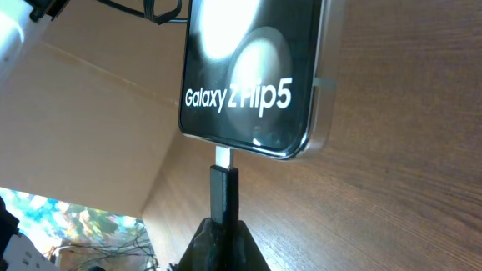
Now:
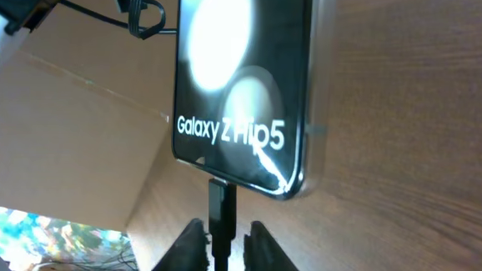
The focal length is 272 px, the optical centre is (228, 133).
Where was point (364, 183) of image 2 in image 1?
[384, 171]
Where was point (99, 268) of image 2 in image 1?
[116, 252]
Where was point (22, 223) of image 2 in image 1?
[42, 208]
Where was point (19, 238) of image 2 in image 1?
[40, 222]
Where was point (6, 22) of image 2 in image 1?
[31, 8]
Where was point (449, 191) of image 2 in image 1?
[478, 181]
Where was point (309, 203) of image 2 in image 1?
[327, 192]
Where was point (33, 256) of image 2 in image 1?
[54, 239]
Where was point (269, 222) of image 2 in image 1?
[284, 210]
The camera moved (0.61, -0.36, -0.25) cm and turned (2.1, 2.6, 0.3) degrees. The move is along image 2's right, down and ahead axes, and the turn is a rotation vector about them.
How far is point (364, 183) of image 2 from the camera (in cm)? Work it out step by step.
Same point in image 1: (384, 171)
Lens distortion: small
With the camera's turn undone = (384, 171) rotated by (-2.1, -2.6, -0.3) degrees = (369, 179)
Shift in x = 369 - 364 = 5 px, too small to triangulate
Depth ~ 30.9 cm
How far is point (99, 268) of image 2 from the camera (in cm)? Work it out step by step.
Same point in image 1: (116, 252)
Lens distortion: small
With the camera's turn undone = (116, 252) rotated by (-2.1, -2.6, -0.3) degrees = (100, 267)
Shift in x = 100 - 99 = 1 px, too small to triangulate
Depth ~ 233.3 cm
